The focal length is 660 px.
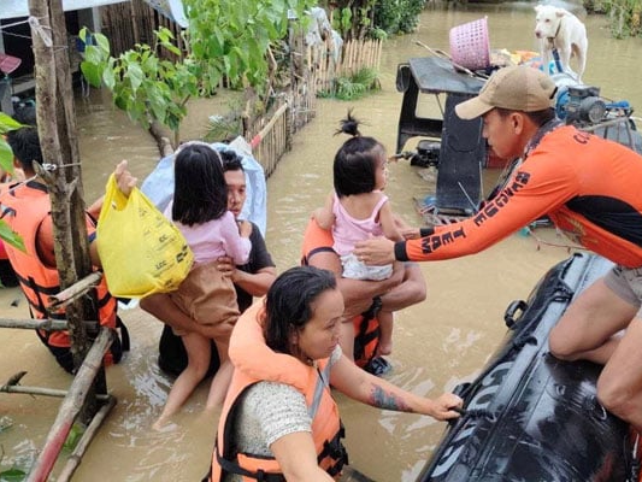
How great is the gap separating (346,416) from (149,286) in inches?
53.2

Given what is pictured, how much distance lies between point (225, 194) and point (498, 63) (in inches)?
182

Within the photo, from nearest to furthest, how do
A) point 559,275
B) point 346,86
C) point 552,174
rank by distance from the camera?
point 552,174 → point 559,275 → point 346,86

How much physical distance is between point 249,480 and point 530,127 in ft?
5.67

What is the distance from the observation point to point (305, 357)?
2.18 m

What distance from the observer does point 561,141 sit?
2.52 meters

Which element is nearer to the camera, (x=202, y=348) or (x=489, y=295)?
(x=202, y=348)

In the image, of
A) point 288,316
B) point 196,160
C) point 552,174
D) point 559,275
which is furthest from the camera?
point 559,275

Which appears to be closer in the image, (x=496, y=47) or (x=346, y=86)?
(x=346, y=86)

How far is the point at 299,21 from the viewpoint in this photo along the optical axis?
6.93m

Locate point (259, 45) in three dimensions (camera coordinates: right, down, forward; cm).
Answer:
(-53, -169, 577)

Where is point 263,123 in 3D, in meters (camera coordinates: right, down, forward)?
(-0.58, -1.19, 6.78)

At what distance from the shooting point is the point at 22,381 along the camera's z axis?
382cm

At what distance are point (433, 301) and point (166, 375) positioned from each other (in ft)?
6.66

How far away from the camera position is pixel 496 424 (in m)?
2.47

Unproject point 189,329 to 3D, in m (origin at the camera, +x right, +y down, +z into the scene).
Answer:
(-0.67, 0.45, 3.45)

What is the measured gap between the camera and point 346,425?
356 cm

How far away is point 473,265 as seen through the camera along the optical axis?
5.54 metres

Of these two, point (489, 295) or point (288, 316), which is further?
point (489, 295)

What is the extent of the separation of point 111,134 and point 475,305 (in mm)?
5434

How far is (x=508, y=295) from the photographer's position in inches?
199

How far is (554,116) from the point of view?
2.69 m

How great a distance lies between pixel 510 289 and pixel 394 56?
11285mm
